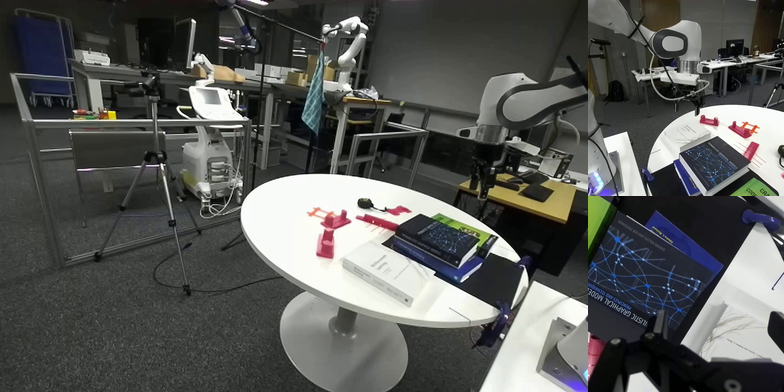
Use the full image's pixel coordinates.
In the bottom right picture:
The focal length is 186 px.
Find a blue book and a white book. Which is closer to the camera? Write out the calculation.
Blue book: pixel (688, 248), depth ~ 39.8 cm
White book: pixel (740, 339), depth ~ 44.3 cm
Depths: 39.8 < 44.3
Closer: blue book
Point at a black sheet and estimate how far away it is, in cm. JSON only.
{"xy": [721, 221], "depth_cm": 42.1}
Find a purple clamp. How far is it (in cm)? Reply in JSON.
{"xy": [761, 219], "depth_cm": 39.9}
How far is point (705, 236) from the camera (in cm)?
42.8
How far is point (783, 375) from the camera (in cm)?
7.7
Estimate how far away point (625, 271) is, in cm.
36.0
